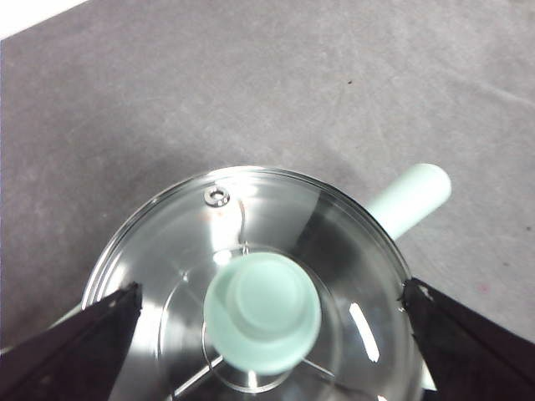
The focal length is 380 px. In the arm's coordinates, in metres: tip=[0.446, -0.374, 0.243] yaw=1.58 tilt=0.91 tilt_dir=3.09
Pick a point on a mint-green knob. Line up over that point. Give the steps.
Mint-green knob: pixel (263, 312)
Going straight down, the gripper lands at: (273, 308)
Error right in the picture ≈ -0.003 m
Error up in the picture ≈ -0.001 m
Picture right, in the arm's axes = (cos(yaw), sin(yaw)) = (cos(1.58), sin(1.58)) = (-0.009, 1.000)
Picture up, in the arm's axes = (-sin(yaw), cos(yaw)) = (-1.000, -0.009)
Move = error right × picture right + error up × picture up = -0.003 × (-0.009, 1.000) + (-0.001) × (-1.000, -0.009) = (0.001, -0.003) m
Target = tip + move = (0.446, -0.374) + (0.001, -0.003) = (0.447, -0.377) m
Distance to move = √(0.001² + (-0.003)²) = 0.003 m
Lined up before moving (within 0.02 m)? 0.003 < 0.02, so yes
